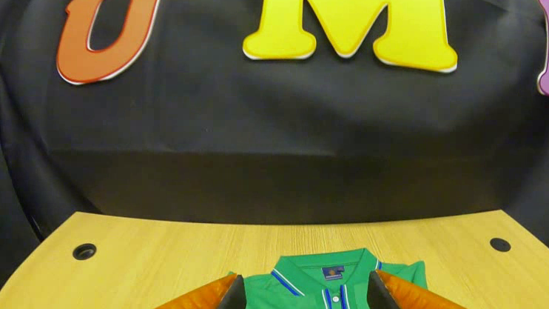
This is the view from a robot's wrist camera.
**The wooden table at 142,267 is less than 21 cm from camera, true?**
nope

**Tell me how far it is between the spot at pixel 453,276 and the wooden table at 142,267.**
about 52.0 cm

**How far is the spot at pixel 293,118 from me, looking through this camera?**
about 32.2 cm

